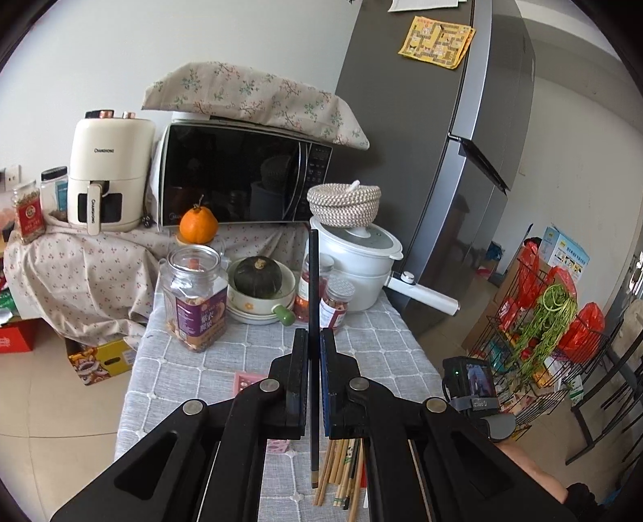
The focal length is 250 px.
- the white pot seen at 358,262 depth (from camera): 52.2 cm
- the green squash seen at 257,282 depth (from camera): 45.9 cm
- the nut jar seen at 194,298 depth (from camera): 33.4 cm
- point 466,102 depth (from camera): 49.6 cm
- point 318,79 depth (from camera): 82.4 cm
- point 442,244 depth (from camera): 71.1 cm
